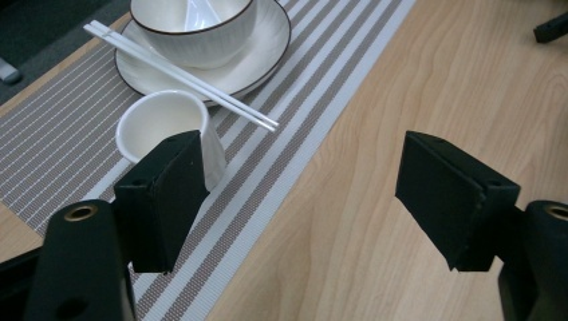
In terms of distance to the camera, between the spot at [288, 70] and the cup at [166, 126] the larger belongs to the spot at [288, 70].
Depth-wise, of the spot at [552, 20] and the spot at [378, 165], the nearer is the spot at [378, 165].
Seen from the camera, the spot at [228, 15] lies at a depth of 302 mm.
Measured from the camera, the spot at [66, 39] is 1349 mm away.
